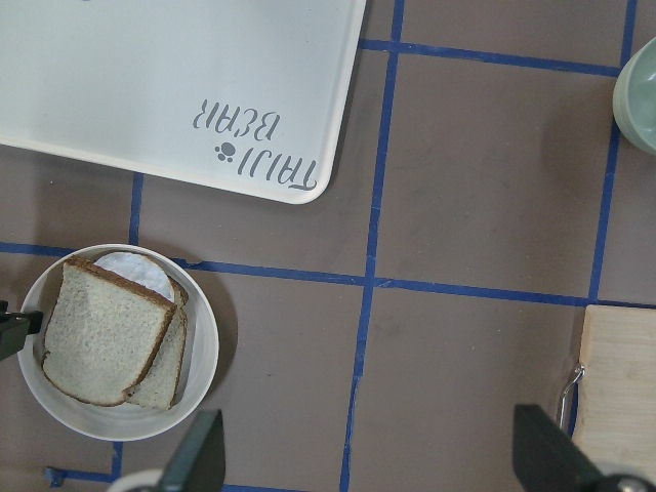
### Tell me if the bread located at (108, 325) would slide into a 8 cm opening without touching the sides. Format: JSON
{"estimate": false}

